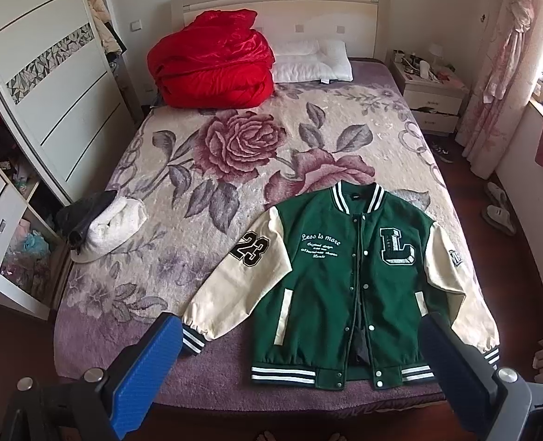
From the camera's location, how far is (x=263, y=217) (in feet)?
3.047

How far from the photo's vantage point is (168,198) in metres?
1.029

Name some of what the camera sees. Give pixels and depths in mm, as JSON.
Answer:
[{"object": "red quilt", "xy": [211, 60], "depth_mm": 1174}, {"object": "green varsity jacket", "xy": [344, 286], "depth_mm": 743}]

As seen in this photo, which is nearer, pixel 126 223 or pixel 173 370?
pixel 173 370

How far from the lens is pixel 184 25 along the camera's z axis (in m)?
1.537

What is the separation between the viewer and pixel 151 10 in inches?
58.74

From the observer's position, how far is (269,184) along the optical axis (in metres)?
1.020

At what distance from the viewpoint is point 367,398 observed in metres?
0.561

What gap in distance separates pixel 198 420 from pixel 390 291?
88.2cm

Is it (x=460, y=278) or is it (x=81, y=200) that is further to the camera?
(x=81, y=200)

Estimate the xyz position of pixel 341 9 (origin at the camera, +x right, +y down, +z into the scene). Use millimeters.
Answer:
(398, -1334, 1392)

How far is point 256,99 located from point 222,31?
0.413m

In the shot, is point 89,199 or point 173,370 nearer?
point 173,370

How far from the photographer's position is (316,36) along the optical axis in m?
1.545

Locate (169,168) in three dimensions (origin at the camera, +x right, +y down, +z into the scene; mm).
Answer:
(-428, -220, 1133)

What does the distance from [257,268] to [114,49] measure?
1.878m

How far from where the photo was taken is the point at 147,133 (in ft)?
4.288

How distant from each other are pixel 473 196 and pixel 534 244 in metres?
0.492
